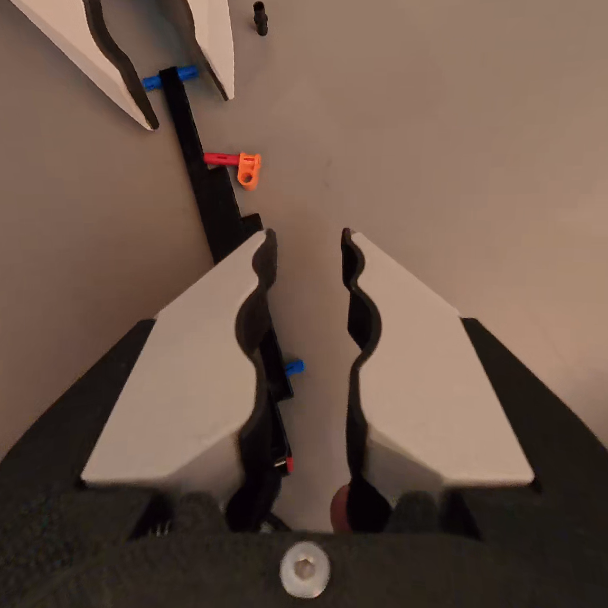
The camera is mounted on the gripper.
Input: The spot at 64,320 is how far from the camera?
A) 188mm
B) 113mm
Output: A) 188mm
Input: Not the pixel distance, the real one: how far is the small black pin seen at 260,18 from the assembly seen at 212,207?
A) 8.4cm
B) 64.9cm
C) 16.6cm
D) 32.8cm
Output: A) 8.4cm
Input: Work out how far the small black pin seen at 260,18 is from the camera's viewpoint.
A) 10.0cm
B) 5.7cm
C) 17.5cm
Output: C) 17.5cm
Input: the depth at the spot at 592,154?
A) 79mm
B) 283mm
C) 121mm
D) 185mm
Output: D) 185mm
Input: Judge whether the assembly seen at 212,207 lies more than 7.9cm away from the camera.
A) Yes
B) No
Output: A) Yes
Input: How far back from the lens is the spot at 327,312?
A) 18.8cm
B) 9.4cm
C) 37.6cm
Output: A) 18.8cm
